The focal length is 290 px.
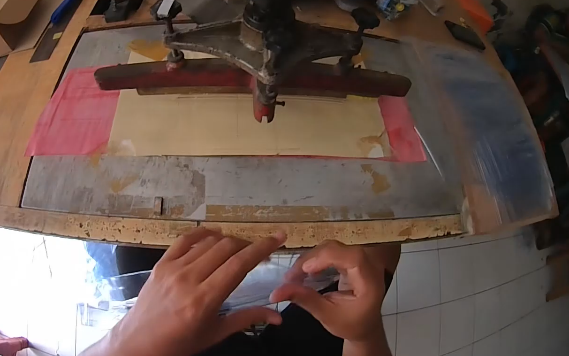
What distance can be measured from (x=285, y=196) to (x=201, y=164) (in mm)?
125

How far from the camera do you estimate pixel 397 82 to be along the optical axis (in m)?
0.42

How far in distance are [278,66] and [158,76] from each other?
0.18 m

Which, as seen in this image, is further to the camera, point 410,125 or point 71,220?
point 410,125

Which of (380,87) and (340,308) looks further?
(380,87)

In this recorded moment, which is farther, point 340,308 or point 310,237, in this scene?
point 310,237

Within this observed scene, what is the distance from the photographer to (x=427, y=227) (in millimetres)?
427

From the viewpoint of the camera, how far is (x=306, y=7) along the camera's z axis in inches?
23.42

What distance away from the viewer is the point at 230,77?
38.6cm

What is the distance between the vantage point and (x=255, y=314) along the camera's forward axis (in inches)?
9.48

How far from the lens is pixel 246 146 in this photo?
16.12 inches

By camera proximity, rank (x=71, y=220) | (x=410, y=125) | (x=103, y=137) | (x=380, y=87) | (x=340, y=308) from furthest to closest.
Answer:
(x=410, y=125) → (x=380, y=87) → (x=103, y=137) → (x=71, y=220) → (x=340, y=308)

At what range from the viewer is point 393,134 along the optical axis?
47.3cm

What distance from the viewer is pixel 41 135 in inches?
13.90

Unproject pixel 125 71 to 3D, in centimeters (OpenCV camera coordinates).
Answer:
(-22.0, -15.2, 34.2)

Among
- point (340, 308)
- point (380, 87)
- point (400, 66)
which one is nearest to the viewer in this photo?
point (340, 308)

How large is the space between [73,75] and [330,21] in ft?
1.80

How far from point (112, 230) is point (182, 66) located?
24.6 centimetres

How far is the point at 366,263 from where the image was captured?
0.22 meters

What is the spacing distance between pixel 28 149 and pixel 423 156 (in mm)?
682

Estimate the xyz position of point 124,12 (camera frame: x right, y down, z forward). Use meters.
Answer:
(-0.328, -0.358, 0.475)

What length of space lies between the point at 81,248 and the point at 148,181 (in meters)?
0.97

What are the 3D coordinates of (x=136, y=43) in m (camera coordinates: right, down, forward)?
(-0.275, -0.263, 0.459)
